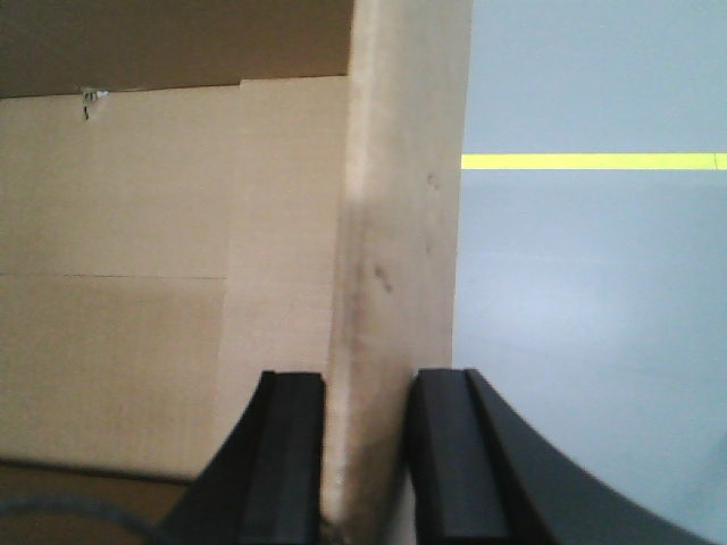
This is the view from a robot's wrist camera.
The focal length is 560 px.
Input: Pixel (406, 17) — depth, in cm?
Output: The camera is 10.5 centimetres from pixel (406, 17).
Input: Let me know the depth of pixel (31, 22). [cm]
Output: 29.6 centimetres.
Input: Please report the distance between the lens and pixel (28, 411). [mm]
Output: The camera is 370 millimetres from pixel (28, 411).
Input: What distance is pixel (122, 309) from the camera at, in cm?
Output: Roughly 36.3 centimetres from the viewpoint.
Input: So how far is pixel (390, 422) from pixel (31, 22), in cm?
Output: Just about 30.5 centimetres.
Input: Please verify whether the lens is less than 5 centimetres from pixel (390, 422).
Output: No.
